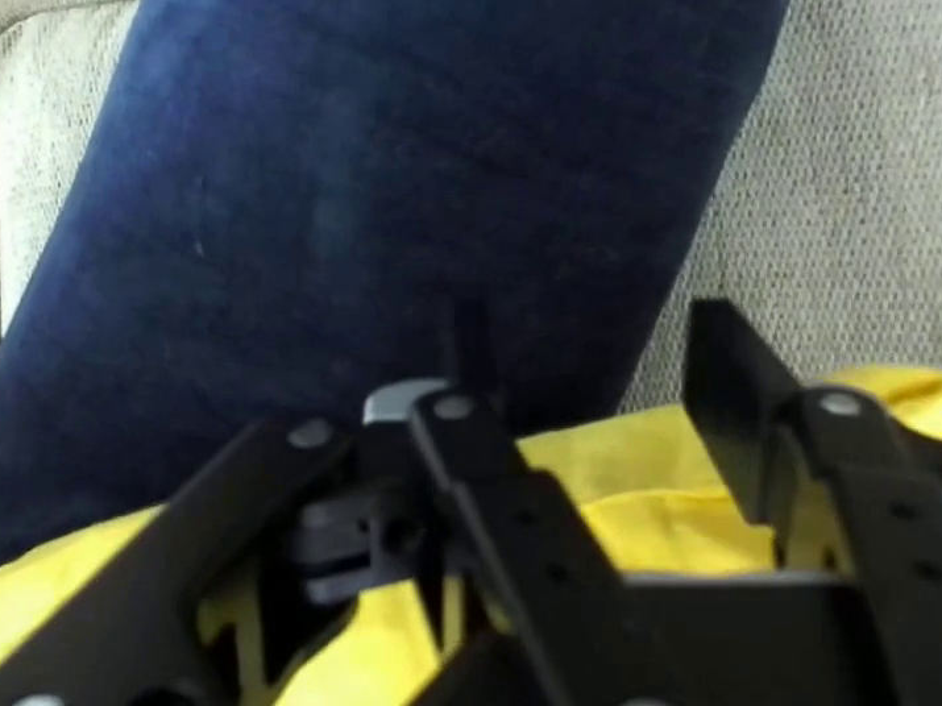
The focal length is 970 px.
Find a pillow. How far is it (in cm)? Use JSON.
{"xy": [414, 100], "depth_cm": 22.9}
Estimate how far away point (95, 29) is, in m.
0.464
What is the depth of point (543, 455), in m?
0.204
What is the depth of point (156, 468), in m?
0.261
